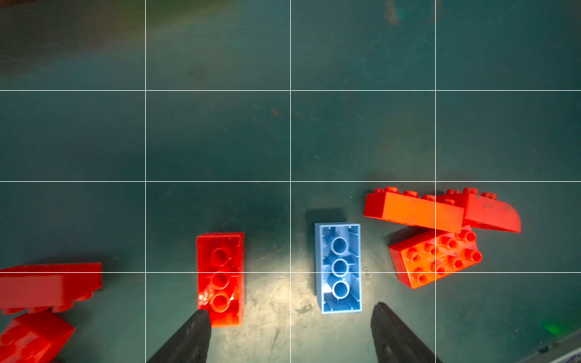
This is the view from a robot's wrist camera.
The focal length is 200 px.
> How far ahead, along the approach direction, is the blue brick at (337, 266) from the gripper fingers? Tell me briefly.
Something like 5.9 centimetres.
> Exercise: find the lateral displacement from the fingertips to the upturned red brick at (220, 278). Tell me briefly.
Close to 5.0 centimetres left.
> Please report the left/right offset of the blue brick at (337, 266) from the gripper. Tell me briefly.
From here, 4.2 centimetres right.
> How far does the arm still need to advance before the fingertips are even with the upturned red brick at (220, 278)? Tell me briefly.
4.9 centimetres from the fingertips.
